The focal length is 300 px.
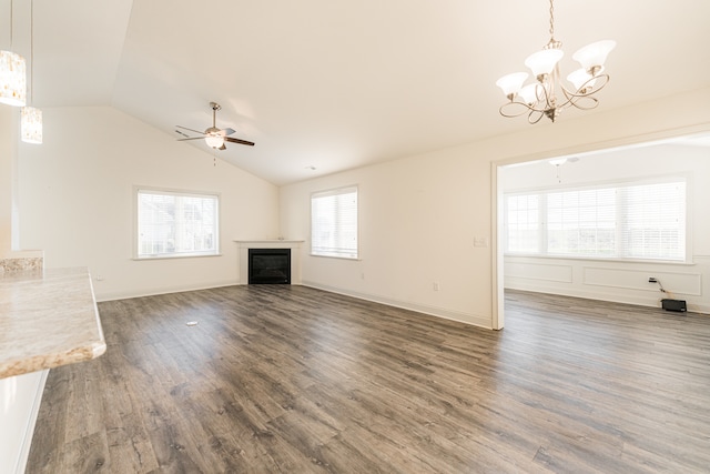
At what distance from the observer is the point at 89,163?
17.8 feet

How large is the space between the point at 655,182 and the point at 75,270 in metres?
7.97

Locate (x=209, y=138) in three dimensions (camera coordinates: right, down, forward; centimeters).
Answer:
(-201, -136, 409)

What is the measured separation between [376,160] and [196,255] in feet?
14.8

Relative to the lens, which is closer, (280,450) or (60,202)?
(280,450)

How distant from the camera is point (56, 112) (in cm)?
517

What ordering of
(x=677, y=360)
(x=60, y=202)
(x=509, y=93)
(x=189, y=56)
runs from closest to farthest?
(x=509, y=93), (x=677, y=360), (x=189, y=56), (x=60, y=202)

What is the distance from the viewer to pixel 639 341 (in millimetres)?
3504

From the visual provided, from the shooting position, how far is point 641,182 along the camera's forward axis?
5.22 meters

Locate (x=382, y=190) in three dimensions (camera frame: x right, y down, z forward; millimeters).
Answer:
(496, -850, 5430)

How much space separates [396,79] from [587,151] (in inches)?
88.4

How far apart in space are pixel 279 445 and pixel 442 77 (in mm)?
3462

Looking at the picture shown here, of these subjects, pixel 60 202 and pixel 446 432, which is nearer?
pixel 446 432

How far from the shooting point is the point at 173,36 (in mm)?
3295

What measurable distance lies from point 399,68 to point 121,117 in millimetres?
5709

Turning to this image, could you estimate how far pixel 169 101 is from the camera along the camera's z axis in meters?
4.81

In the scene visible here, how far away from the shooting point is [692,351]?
3201 millimetres

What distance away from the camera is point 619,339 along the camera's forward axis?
3.58m

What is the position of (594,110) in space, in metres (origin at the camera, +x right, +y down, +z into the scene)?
(2.52, -1.34, 3.14)

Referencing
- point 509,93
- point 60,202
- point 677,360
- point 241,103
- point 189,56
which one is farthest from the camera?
point 60,202

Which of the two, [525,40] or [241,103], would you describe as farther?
[241,103]

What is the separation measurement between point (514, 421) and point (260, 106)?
463 centimetres

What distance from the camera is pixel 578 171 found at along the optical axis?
19.3 ft
